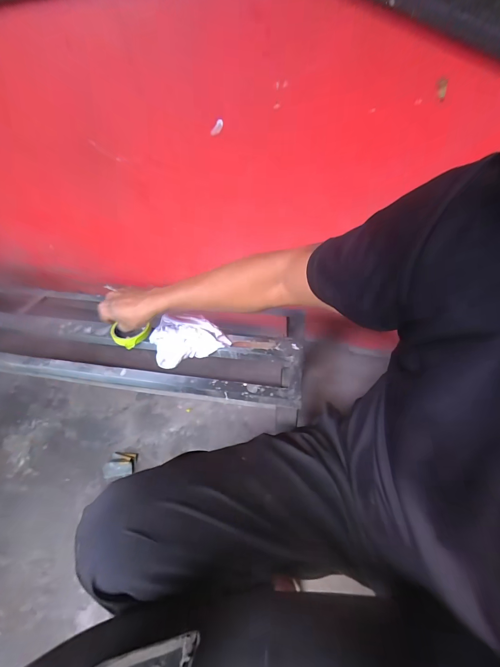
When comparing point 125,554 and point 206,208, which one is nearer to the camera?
point 125,554

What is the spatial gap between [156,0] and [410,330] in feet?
1.791

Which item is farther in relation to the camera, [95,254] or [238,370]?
[95,254]

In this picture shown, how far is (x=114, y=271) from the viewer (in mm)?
1328

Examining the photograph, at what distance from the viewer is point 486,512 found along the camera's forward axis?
209 mm

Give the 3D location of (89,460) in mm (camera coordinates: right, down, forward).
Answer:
(-467, 370, 830)

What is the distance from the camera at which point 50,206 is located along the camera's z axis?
1068mm

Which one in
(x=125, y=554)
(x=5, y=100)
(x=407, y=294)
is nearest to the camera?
(x=407, y=294)

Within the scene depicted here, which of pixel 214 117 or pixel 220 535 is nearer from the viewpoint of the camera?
pixel 220 535

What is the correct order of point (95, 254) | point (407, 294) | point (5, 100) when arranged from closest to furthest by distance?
point (407, 294), point (5, 100), point (95, 254)

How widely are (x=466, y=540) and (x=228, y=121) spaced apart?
0.763 m

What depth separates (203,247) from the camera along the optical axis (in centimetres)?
121.0

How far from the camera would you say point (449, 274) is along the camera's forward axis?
0.193m

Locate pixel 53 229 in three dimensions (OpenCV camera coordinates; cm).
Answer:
(-77.9, -41.0, 113.0)

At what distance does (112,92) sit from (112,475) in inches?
37.75

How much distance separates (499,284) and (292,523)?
0.332 metres

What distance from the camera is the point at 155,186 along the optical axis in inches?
36.81

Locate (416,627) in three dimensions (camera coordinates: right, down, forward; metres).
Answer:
(0.158, 0.279, 0.271)

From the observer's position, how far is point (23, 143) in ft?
3.036

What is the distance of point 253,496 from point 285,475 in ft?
0.183

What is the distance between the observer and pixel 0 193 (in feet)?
3.517

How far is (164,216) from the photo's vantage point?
1065 millimetres

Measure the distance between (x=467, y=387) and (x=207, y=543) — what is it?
0.298m
